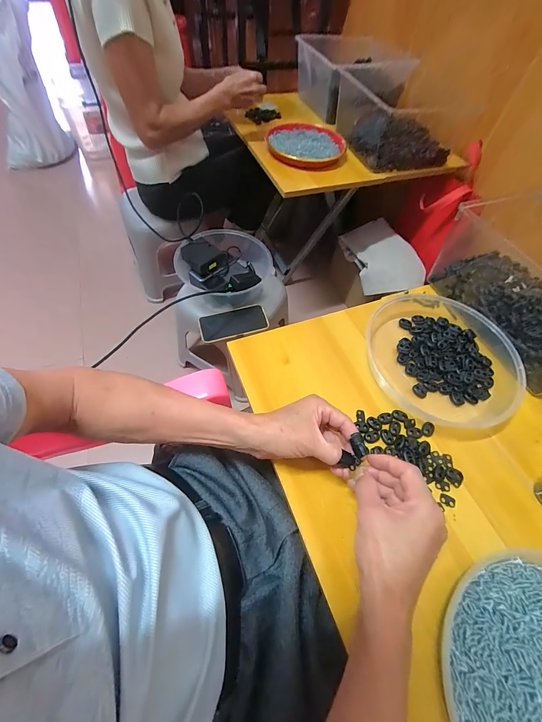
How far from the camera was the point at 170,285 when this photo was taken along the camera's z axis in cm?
109.5

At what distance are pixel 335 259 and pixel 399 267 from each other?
35.4 centimetres

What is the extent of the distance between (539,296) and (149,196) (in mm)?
1001

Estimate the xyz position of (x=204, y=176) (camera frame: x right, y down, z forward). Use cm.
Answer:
(-20.4, -56.9, 90.6)

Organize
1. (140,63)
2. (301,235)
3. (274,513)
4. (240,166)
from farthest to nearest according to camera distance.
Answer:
(301,235)
(240,166)
(140,63)
(274,513)

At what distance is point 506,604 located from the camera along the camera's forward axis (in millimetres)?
295

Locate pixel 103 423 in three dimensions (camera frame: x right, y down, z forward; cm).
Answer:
(-19.4, 7.2, 34.0)

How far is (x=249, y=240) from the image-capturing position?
800 mm

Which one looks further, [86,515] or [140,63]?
[140,63]

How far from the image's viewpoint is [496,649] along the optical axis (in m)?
0.280

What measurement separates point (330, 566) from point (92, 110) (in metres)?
2.048

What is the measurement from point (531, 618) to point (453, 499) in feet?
0.377

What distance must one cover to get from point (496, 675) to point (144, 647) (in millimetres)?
317

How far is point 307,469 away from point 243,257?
652 millimetres

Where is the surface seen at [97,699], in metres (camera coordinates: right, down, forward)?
(-0.112, 0.219, 0.190)

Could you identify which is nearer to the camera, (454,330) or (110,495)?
(110,495)

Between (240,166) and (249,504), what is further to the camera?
(240,166)

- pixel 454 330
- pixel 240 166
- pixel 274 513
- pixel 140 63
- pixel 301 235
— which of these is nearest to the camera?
pixel 274 513

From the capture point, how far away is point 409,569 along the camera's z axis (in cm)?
24.3

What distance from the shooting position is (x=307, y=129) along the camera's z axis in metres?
0.843

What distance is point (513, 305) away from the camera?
1.612 feet

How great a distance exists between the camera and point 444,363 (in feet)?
1.502

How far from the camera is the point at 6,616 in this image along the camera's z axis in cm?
17.0
